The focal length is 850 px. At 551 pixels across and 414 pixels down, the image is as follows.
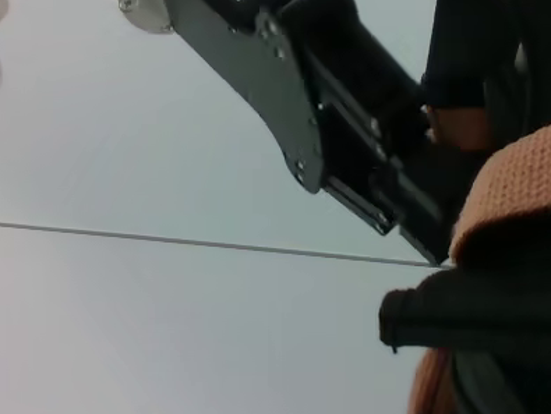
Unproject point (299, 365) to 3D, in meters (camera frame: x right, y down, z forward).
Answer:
(0.017, 0.114, 0.610)

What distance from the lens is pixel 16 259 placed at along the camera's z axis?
2.264ft

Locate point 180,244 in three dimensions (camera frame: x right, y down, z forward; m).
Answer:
(-0.075, 0.030, 0.674)

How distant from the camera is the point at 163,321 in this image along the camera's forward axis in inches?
25.35

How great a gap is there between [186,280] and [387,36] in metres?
0.28

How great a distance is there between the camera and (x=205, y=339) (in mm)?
631

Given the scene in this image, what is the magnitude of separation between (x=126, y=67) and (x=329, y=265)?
0.28 metres

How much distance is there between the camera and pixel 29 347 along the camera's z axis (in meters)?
0.65

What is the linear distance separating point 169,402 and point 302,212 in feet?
0.58

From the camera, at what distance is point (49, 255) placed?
0.69 m

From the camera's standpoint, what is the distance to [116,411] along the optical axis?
613 mm

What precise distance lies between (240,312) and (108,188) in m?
0.16

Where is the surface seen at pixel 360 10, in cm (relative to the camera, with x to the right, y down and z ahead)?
(7.7, -17.9, 76.7)

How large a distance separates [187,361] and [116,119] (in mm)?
237

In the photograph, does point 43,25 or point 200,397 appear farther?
point 43,25

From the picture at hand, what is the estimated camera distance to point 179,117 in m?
0.74

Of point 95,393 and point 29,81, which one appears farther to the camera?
point 29,81

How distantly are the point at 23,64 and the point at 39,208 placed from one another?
0.523 ft

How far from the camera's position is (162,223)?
68.6 centimetres

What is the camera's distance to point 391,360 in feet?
1.97

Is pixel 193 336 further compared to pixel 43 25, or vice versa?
pixel 43 25
